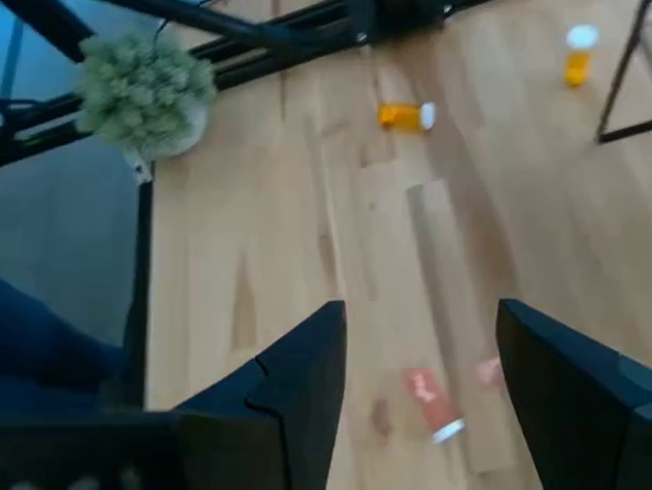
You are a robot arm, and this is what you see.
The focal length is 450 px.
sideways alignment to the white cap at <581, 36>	Right: 7.0 in
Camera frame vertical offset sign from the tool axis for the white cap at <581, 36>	Up
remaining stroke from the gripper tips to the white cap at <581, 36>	14.8 in
